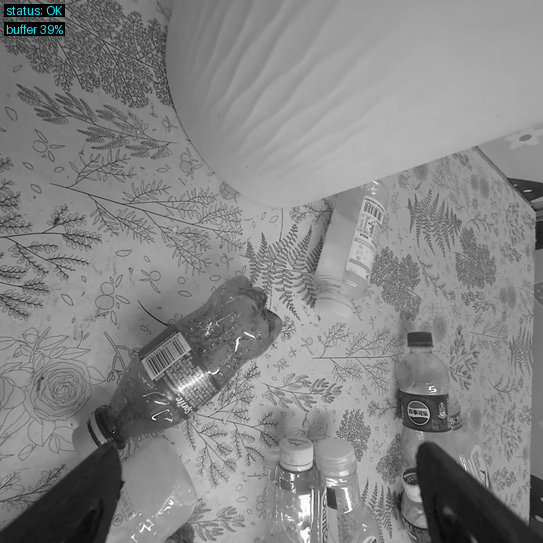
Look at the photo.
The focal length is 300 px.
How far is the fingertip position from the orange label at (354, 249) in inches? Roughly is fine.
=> 10 in
